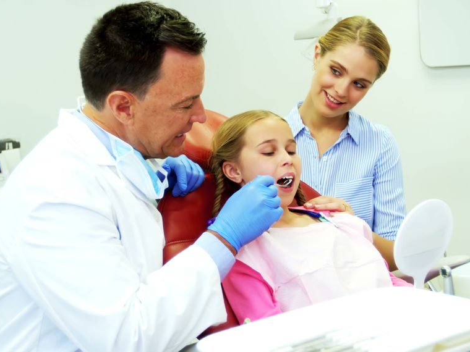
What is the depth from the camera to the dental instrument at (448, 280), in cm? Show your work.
Opposite edges: (444, 265), (449, 294)
Real size across the line of sight ≈ 7.5 cm
Size in the image = √((449 − 444)² + (294 − 265)²) = 29 px
Focal length ≈ 620 px
Distance = focal length × real size / size in the image = 620 × 7.5 / 29 = 160.3 cm
